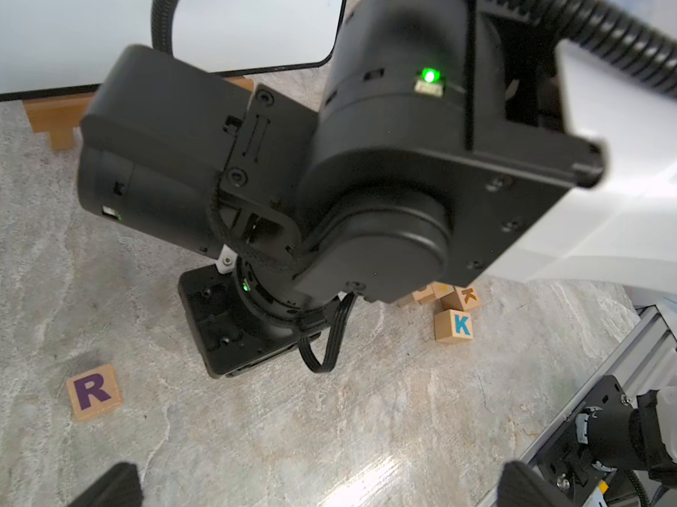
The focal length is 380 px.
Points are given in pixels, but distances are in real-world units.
- Distance (the spot at (452, 501), the spot at (69, 439)): 13.9 in
- Distance (the spot at (340, 407), the spot at (179, 153)): 11.8 in
- Distance (the spot at (539, 345), the spot at (475, 433)): 6.6 in
- distance from camera to the spot at (179, 153): 4.9 in
- the spot at (6, 421) depth: 9.9 in
- measured depth of the spot at (452, 501): 15.1 in
